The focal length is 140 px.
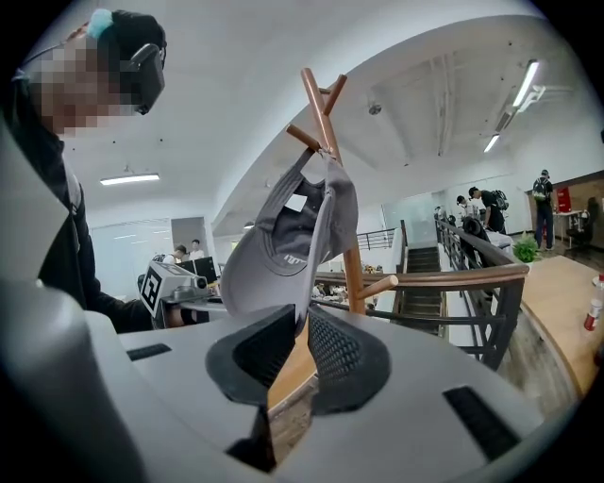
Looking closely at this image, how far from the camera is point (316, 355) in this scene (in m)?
0.08

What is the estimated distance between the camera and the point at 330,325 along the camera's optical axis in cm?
7.3

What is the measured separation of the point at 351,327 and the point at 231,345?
6.0cm

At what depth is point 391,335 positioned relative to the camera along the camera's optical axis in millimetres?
58

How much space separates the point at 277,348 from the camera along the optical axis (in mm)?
75

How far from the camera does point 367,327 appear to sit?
6.7 cm

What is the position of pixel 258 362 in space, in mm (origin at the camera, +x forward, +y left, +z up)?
(60, 24, -67)

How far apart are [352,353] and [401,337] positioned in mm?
26

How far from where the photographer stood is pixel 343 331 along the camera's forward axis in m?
0.07

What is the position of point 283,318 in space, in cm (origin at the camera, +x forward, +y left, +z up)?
(8.3, 1.2, -5.1)

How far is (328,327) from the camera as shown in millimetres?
74

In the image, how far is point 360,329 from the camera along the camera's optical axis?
65 mm

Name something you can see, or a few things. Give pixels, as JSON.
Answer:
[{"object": "wooden coat rack", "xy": [351, 269]}, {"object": "railing", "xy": [471, 278]}, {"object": "cap", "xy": [283, 245]}]
